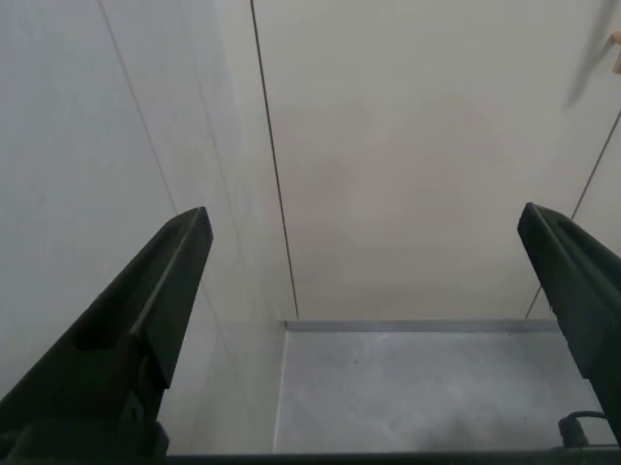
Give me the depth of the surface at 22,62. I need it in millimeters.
Somewhere near 170 mm.
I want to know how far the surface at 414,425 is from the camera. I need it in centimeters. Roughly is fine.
The camera is 71 cm from the surface at 414,425.
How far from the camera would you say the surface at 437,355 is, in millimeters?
I'd estimate 798 mm.
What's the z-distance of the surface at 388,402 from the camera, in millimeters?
742 mm, roughly.
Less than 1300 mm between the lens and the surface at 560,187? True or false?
true
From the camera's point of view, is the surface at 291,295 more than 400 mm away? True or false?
true
